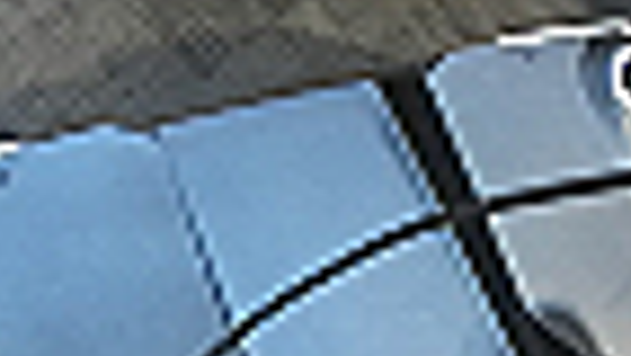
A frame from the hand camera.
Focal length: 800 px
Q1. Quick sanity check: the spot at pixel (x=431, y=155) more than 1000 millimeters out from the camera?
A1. no

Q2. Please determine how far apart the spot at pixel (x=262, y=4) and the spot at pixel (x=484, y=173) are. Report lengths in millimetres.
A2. That's roughly 373 millimeters.

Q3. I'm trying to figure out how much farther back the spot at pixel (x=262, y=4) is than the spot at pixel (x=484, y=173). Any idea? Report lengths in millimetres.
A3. The spot at pixel (x=262, y=4) is 285 millimeters farther back.

